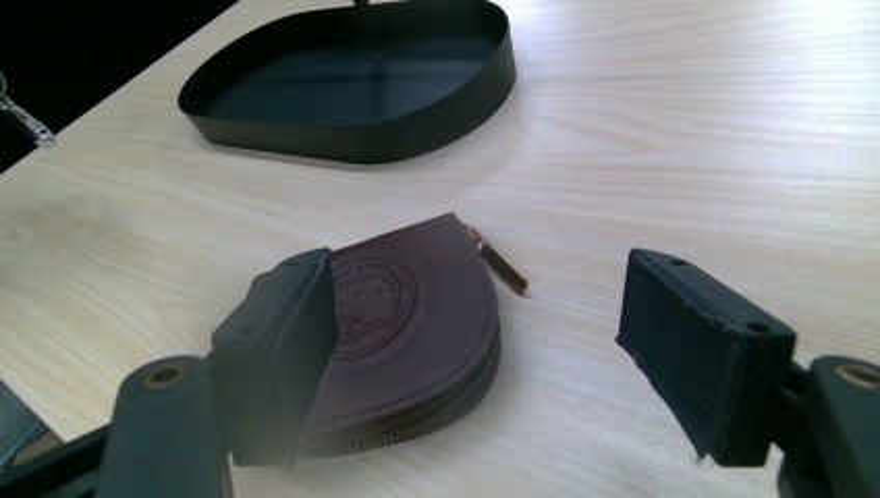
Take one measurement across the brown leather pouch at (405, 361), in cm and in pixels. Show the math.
True size: about 9.1 cm
Edges: (392, 443), (430, 220)
Size in the image = sqrt((430 - 392)^2 + (443 - 220)^2) = 226 px
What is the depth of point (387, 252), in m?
0.19
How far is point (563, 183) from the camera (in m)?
0.23
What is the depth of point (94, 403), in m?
0.22
